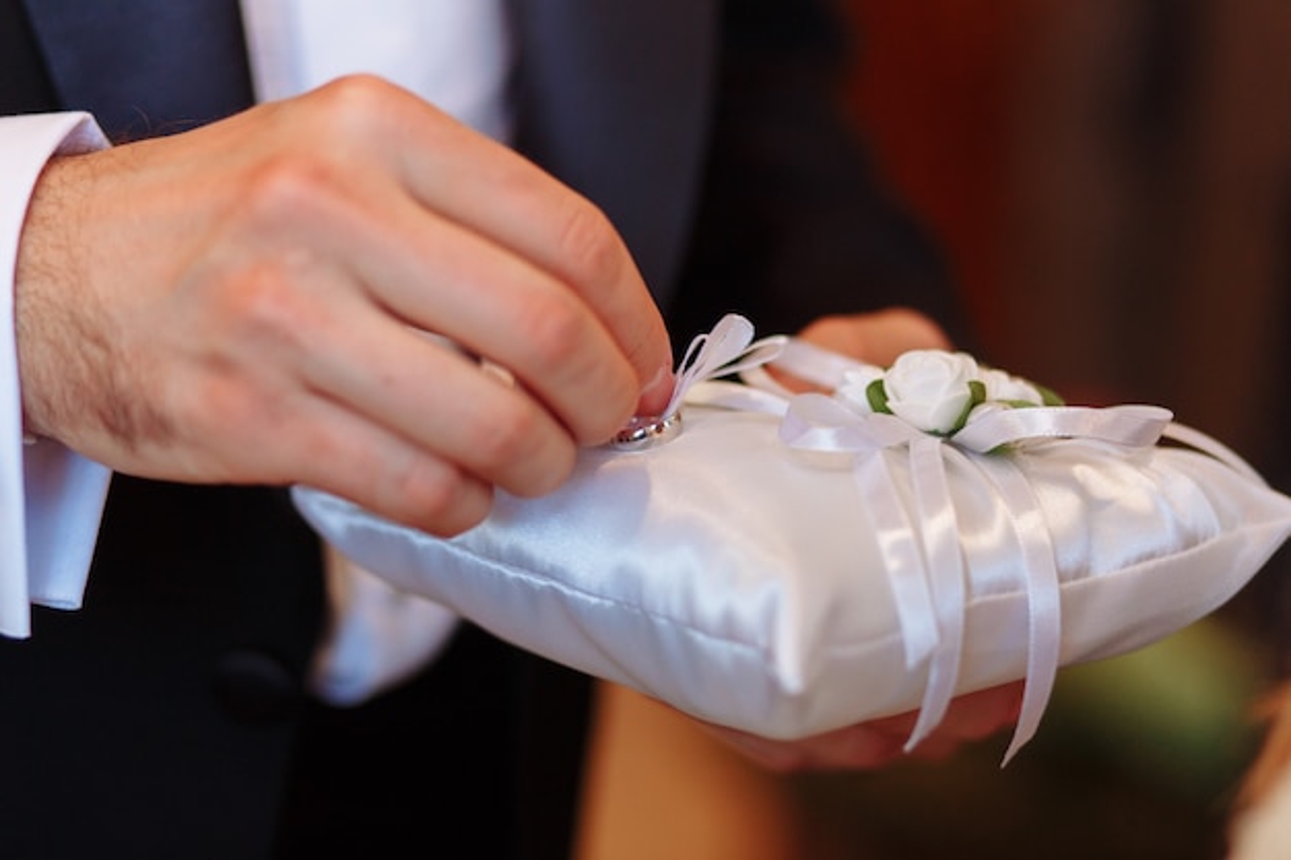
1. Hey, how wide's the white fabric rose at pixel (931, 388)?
21mm
